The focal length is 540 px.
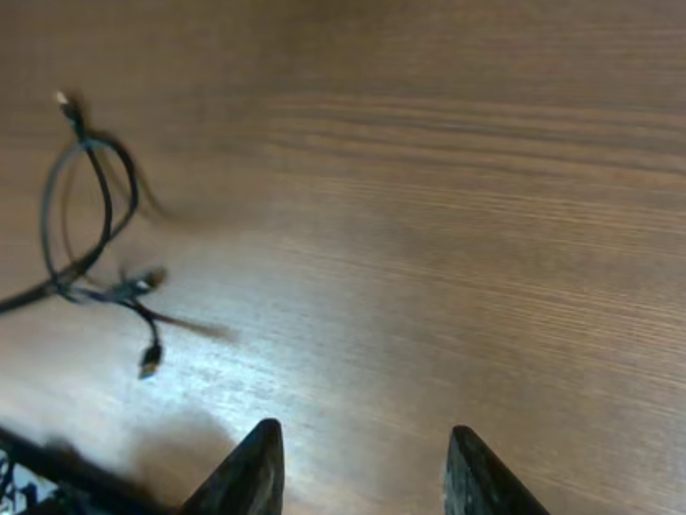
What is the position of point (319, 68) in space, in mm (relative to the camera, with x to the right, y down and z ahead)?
(-14, -123, 349)

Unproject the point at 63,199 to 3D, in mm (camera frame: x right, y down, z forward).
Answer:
(-258, -53, 505)

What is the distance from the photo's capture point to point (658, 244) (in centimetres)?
25.9

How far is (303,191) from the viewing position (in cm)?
36.7

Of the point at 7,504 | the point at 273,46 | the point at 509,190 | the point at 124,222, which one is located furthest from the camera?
the point at 7,504

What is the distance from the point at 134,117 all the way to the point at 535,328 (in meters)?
0.351

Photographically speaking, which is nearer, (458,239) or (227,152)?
(458,239)

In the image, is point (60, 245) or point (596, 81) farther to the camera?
point (60, 245)

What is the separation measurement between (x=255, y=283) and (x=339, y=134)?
0.128 m

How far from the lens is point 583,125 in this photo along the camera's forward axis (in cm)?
27.1

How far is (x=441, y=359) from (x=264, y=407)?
15.4cm

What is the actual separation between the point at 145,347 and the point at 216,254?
0.123 metres

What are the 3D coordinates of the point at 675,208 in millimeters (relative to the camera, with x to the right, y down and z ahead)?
(164, -24, 254)

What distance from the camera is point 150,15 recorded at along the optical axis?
16.62 inches

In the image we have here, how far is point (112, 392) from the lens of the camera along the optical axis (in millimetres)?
502

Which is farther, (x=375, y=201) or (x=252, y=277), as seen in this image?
(x=252, y=277)

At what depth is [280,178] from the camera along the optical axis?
375 mm

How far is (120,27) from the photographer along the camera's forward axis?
440 millimetres

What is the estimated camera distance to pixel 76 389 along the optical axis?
1.744 feet

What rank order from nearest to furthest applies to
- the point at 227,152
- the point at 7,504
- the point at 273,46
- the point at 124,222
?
the point at 273,46 → the point at 227,152 → the point at 124,222 → the point at 7,504

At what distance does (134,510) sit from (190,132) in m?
0.346

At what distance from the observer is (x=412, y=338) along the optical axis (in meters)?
0.337

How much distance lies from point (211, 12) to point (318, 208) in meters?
0.166
